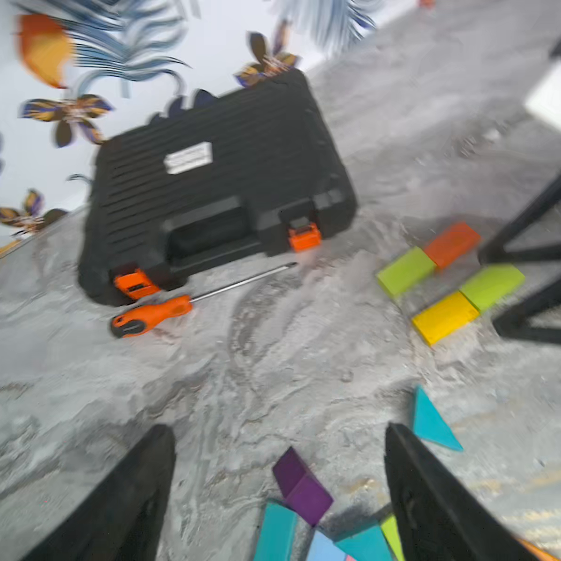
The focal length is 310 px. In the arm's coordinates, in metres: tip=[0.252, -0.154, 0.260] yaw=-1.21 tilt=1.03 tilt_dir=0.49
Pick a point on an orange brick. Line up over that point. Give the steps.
Orange brick: at (451, 245)
Going straight down, the gripper lands at: (337, 461)
Error right in the image ≈ 0.155 m
Error up in the image ≈ 0.204 m
Image right, in the arm's axes = (cos(yaw), sin(yaw)) = (cos(-1.21), sin(-1.21)) = (0.353, -0.936)
Image up, in the arm's axes = (-sin(yaw), cos(yaw)) = (0.936, 0.353)
Move = error right × image right + error up × image up = 0.155 × (0.353, -0.936) + 0.204 × (0.936, 0.353) = (0.246, -0.073) m
New position = tip + move = (0.252, -0.154) + (0.246, -0.073) = (0.498, -0.227) m
Length of the move = √(0.246² + (-0.073)²) = 0.257 m
Already lined up (within 0.02 m)? 0.257 ≥ 0.02, so no
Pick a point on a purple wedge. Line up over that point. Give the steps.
Purple wedge: at (300, 485)
Going straight down, the gripper lands at: (337, 461)
Error right in the image ≈ -0.033 m
Error up in the image ≈ -0.017 m
Image right, in the arm's axes = (cos(yaw), sin(yaw)) = (cos(-1.21), sin(-1.21)) = (0.353, -0.936)
Image up, in the arm's axes = (-sin(yaw), cos(yaw)) = (0.936, 0.353)
Move = error right × image right + error up × image up = -0.033 × (0.353, -0.936) + (-0.017) × (0.936, 0.353) = (-0.028, 0.025) m
New position = tip + move = (0.252, -0.154) + (-0.028, 0.025) = (0.224, -0.129) m
Length of the move = √((-0.028)² + 0.025²) = 0.038 m
Already lined up (within 0.02 m)? 0.038 ≥ 0.02, so no
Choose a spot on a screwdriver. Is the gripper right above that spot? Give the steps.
Screwdriver: at (153, 315)
Going straight down, the gripper lands at: (337, 461)
Error right in the image ≈ -0.221 m
Error up in the image ≈ 0.156 m
Image right, in the arm's axes = (cos(yaw), sin(yaw)) = (cos(-1.21), sin(-1.21)) = (0.353, -0.936)
Image up, in the arm's axes = (-sin(yaw), cos(yaw)) = (0.936, 0.353)
Move = error right × image right + error up × image up = -0.221 × (0.353, -0.936) + 0.156 × (0.936, 0.353) = (0.068, 0.262) m
New position = tip + move = (0.252, -0.154) + (0.068, 0.262) = (0.320, 0.108) m
Length of the move = √(0.068² + 0.262²) = 0.271 m
Lined up (within 0.02 m)? 0.271 ≥ 0.02, so no
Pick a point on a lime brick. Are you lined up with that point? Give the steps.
Lime brick: at (406, 270)
Going straight down, the gripper lands at: (337, 461)
Error right in the image ≈ 0.100 m
Error up in the image ≈ 0.179 m
Image right, in the arm's axes = (cos(yaw), sin(yaw)) = (cos(-1.21), sin(-1.21)) = (0.353, -0.936)
Image up, in the arm's axes = (-sin(yaw), cos(yaw)) = (0.936, 0.353)
Move = error right × image right + error up × image up = 0.100 × (0.353, -0.936) + 0.179 × (0.936, 0.353) = (0.203, -0.030) m
New position = tip + move = (0.252, -0.154) + (0.203, -0.030) = (0.455, -0.184) m
Length of the move = √(0.203² + (-0.030)²) = 0.205 m
Lined up (within 0.02 m)? 0.205 ≥ 0.02, so no
